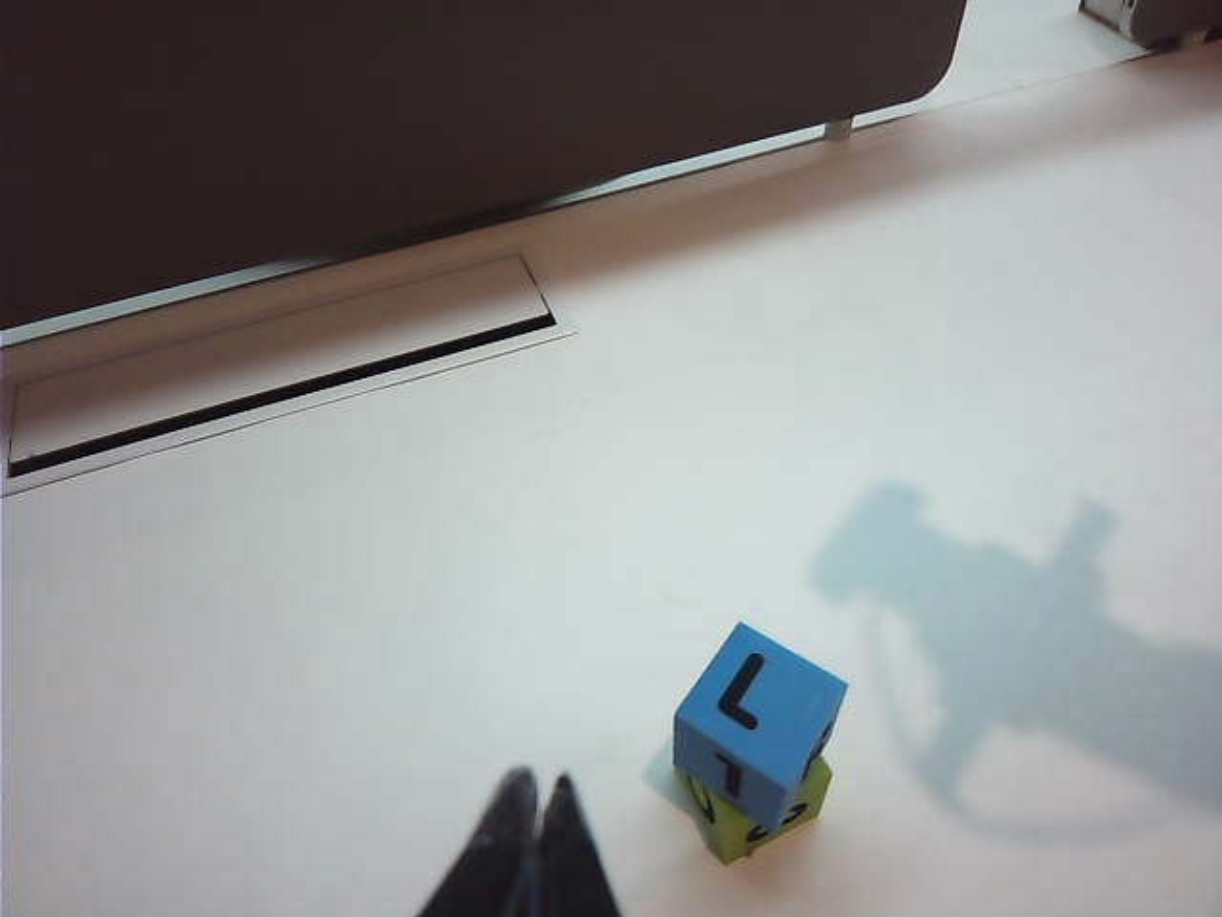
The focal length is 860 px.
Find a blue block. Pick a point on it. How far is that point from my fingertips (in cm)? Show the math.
Where the fingertips would meet: at (542, 808), depth ≈ 9.5 cm
Blue block: at (757, 717), depth ≈ 33.6 cm
Ahead = object depth - fingertip depth = 33.6 - 9.5 = 24.1 cm
Right of the fingertips ≈ 5.9 cm
Down from the fingertips ≈ 6.1 cm
Total distance = √(ahead² + right² + down²) = √(24.1² + 5.9² + 6.1²) = 25.6 cm
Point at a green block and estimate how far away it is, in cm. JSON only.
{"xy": [732, 831], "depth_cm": 36.8}
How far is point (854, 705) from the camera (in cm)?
44.1
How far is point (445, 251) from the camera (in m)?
0.706
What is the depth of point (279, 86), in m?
0.565
